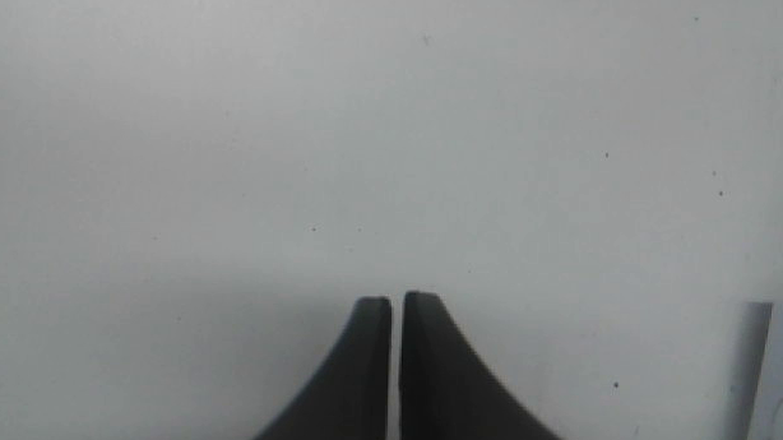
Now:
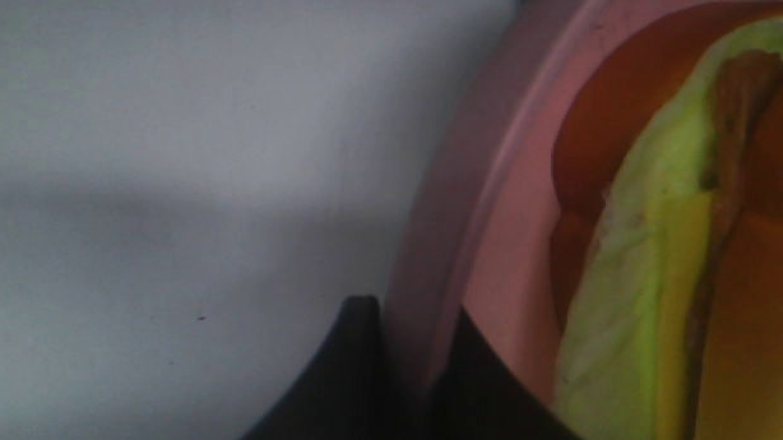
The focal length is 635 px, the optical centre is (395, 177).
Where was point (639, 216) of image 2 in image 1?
out of view
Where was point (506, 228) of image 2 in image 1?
out of view
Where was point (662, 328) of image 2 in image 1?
out of view
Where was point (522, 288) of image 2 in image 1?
out of view
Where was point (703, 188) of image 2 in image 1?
out of view
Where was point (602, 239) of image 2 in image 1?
out of view
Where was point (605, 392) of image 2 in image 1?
out of view
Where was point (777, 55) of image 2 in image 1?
out of view
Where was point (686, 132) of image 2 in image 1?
out of view
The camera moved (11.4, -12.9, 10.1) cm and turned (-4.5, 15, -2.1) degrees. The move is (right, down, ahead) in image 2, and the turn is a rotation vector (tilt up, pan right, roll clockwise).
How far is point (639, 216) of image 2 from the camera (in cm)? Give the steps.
Match in image 1: out of view, so can't triangulate
Depth by eye ≈ 12.3 cm
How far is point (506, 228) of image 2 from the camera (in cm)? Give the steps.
Match in image 1: out of view, so can't triangulate
Depth by eye ≈ 13.1 cm
